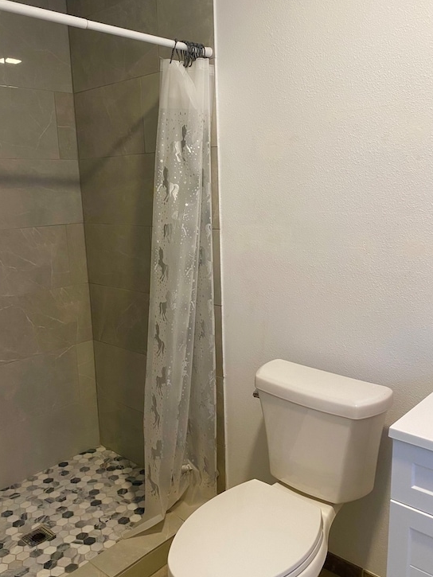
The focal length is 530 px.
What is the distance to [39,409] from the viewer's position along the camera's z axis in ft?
8.10

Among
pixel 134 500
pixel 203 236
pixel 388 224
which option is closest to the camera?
pixel 388 224

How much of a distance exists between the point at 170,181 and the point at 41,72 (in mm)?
974

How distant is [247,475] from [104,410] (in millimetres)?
919

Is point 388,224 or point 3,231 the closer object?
point 388,224

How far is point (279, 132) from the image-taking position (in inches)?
68.5

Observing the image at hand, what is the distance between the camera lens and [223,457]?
7.03ft

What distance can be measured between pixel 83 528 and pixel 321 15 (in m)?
2.05

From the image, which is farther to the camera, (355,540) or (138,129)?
(138,129)

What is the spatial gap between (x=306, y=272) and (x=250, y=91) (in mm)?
643

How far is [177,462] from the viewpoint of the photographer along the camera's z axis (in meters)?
2.03

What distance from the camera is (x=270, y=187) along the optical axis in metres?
1.80

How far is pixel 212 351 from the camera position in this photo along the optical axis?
2024mm

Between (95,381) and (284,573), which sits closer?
(284,573)

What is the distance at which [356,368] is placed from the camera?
1686 mm

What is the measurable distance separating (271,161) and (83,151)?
1.07 meters

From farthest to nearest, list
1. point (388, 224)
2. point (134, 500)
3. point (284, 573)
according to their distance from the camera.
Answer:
point (134, 500) > point (388, 224) > point (284, 573)

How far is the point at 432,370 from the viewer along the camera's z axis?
4.99 feet

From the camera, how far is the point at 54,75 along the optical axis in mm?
2349

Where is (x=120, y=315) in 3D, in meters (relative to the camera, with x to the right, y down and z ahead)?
(-0.45, 0.13, 2.46)

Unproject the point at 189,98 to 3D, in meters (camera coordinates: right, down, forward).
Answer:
(-0.09, -0.64, 1.77)

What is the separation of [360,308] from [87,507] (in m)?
1.46

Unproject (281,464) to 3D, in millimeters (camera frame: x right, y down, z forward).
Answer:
(209, 566, 1693)
